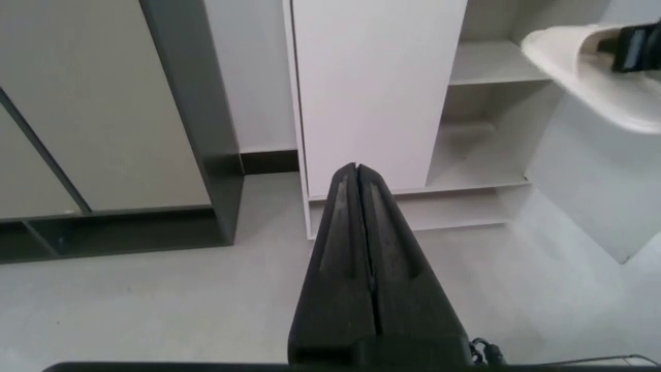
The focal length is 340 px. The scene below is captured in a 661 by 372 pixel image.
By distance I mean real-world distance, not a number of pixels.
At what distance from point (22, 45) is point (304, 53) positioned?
0.345 metres

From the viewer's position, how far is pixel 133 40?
0.417 metres

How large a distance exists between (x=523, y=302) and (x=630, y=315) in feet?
0.601

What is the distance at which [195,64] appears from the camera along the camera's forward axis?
1.790 ft

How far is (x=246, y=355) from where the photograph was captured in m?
0.552

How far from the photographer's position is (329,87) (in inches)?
19.03

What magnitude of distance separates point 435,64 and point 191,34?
0.381 meters

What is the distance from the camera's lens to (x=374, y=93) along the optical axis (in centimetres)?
49.6

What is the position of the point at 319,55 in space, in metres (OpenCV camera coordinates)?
(-0.010, -0.181, 0.449)

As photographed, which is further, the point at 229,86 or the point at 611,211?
the point at 229,86

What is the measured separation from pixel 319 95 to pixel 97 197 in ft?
1.401

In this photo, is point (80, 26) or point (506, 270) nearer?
point (80, 26)

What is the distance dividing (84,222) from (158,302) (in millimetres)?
267

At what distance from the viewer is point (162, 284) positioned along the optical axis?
650mm

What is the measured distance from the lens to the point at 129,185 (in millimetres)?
573

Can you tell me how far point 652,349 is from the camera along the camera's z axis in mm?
550

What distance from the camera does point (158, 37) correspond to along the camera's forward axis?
41.6 cm

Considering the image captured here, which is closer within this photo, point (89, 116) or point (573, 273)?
point (89, 116)

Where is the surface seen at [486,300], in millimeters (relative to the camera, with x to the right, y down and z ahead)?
(294, 200, 614)

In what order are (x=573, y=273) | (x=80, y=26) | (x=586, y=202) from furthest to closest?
(x=573, y=273), (x=586, y=202), (x=80, y=26)

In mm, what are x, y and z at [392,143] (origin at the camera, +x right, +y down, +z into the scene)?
(109, -79, 560)

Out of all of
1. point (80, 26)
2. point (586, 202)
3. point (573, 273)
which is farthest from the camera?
point (573, 273)

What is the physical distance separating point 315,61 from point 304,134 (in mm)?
122
